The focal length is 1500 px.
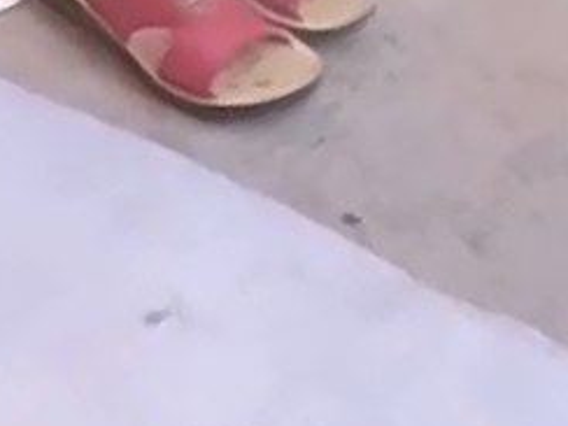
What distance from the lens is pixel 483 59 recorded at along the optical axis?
39.43 inches

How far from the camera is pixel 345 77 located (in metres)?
1.030

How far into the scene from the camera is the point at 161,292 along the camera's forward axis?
34.77 inches

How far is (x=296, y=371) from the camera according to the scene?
85.8 cm

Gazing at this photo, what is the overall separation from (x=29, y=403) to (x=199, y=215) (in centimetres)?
16.3

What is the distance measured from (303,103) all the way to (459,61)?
0.107 metres

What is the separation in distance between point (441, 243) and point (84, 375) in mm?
243

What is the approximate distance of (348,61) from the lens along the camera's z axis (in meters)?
1.034

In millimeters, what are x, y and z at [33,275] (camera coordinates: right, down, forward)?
(-149, 38, 889)

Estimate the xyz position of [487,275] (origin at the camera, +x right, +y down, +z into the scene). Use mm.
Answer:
(123, 38, 938)

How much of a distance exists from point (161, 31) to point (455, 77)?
0.195m

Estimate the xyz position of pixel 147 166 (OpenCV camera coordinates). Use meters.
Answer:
(-0.087, -0.030, 0.954)

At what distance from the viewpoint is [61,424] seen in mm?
838

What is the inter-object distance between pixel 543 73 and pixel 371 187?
151 mm

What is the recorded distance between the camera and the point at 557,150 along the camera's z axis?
99.8 cm

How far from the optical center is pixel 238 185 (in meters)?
0.955

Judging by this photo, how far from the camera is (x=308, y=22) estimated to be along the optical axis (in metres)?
1.013

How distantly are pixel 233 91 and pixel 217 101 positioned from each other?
0.044 feet
